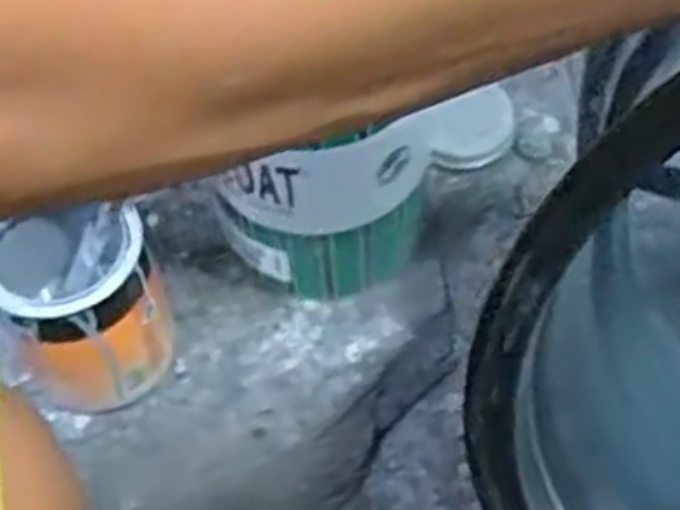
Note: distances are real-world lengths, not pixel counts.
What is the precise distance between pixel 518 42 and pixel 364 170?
46.9 cm

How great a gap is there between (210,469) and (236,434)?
32 millimetres

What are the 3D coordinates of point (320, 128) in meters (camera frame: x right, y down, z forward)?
(-0.004, -0.030, 0.265)

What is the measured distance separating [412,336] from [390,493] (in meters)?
0.122

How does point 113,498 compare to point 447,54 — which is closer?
point 447,54

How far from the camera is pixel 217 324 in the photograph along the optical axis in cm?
83.7

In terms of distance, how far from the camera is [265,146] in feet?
0.859

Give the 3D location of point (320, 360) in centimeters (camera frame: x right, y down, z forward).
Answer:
(-1.4, 7.8, 81.8)

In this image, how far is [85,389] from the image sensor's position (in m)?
0.774

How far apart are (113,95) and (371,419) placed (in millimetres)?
572

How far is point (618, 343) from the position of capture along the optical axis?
60.0cm

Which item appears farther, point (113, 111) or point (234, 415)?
point (234, 415)

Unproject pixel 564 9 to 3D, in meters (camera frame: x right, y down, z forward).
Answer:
(0.051, -0.056, 0.253)

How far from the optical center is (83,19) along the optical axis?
8.96 inches

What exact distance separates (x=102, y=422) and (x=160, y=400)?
4.4 centimetres

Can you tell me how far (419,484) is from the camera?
0.773 meters

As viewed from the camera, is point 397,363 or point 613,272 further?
point 397,363

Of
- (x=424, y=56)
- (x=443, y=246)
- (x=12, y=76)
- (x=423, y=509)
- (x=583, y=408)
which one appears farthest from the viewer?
(x=443, y=246)

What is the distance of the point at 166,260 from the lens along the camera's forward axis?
2.828 ft

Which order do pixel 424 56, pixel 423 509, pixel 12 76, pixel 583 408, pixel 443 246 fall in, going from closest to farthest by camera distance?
1. pixel 12 76
2. pixel 424 56
3. pixel 583 408
4. pixel 423 509
5. pixel 443 246

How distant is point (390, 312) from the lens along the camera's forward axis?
2.747 feet

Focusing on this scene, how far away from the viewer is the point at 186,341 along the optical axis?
0.829 metres

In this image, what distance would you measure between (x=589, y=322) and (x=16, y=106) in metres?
0.398
